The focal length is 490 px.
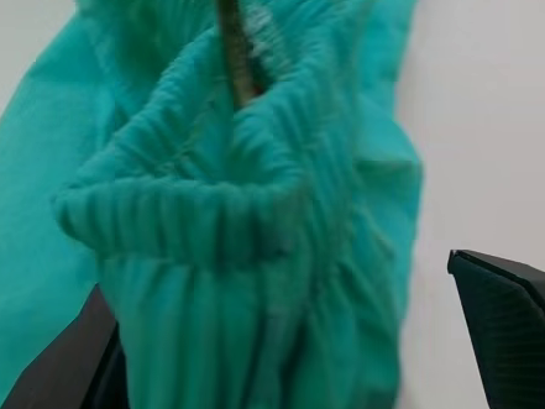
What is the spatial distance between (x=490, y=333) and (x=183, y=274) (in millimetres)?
59

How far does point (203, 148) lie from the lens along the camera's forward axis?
0.067 metres

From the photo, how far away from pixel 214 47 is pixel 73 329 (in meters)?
0.047

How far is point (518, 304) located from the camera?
0.077 m

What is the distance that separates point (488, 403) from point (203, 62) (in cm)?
7.6

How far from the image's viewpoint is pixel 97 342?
6.5 centimetres

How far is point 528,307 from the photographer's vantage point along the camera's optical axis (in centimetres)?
7.4

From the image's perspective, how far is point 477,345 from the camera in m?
0.091

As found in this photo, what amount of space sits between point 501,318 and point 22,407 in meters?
0.074

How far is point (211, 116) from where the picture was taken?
0.070 m

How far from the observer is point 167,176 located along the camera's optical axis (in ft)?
0.206

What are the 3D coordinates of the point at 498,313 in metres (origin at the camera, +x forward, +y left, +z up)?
(0.083, -0.039, -0.019)

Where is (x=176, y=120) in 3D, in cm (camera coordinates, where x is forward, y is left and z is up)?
(6.8, 1.3, 1.2)

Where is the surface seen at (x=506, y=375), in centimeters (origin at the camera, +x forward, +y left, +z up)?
(8.0, -3.9, -2.8)

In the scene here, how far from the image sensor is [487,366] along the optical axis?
0.284ft

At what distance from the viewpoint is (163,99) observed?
0.225ft
